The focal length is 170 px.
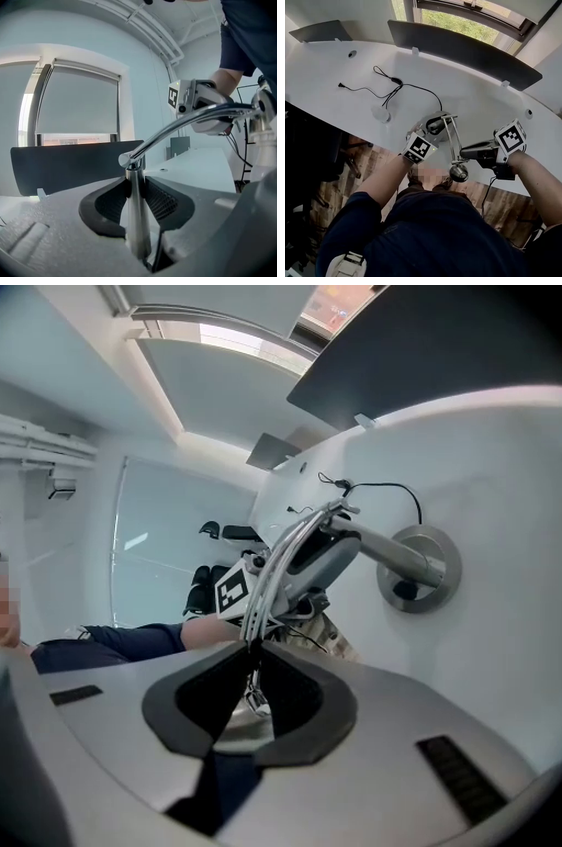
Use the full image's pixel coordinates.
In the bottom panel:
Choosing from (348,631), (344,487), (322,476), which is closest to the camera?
(348,631)

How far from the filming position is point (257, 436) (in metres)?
1.220

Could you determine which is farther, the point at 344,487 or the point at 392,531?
the point at 344,487

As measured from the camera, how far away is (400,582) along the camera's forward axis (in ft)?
0.935

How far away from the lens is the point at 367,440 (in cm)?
43.4

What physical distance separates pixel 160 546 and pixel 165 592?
0.729 meters

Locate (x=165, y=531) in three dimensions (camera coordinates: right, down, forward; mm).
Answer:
(-1495, -453, 1812)

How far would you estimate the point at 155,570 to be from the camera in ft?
6.430

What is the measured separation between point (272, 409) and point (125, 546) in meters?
2.396

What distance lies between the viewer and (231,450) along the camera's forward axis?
165.4cm

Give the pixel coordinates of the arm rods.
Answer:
[271, 574]

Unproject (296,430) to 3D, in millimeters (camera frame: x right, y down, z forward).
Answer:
(125, -920, 943)

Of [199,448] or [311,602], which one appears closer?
[311,602]

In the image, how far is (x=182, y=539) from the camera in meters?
1.919

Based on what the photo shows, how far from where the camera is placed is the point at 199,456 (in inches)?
62.09

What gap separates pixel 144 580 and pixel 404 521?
2.824 m

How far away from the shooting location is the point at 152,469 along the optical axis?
4.811ft

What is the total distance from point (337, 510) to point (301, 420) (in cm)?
106.1
